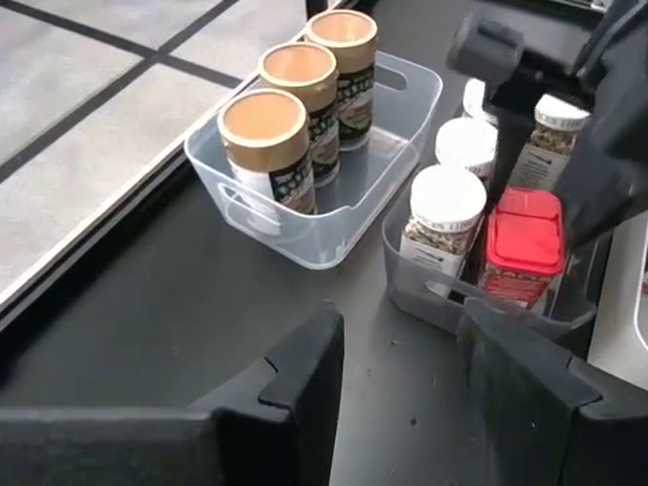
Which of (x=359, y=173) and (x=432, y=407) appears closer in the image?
(x=432, y=407)

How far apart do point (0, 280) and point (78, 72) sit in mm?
1032

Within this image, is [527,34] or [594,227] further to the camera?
[527,34]

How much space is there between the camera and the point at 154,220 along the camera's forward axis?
1.332ft

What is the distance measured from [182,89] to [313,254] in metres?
1.71

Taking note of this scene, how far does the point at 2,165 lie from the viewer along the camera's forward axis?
1608mm

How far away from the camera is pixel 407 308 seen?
1.077 ft

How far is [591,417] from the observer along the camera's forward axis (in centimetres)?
5.3

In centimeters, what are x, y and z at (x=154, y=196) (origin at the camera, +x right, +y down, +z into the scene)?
(-15.3, -4.2, 41.0)

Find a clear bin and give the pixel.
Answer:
(327,203)

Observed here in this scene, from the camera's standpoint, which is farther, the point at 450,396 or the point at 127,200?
the point at 127,200

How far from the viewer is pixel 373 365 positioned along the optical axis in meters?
0.32

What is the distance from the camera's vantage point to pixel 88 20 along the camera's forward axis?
2.18 metres

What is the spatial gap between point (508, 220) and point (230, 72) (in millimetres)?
1846

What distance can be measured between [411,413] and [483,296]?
9.7cm

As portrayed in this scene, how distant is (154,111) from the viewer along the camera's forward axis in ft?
5.75

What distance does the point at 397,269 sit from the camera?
291mm

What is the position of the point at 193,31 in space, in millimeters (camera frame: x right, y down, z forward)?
(-605, -990, 2100)
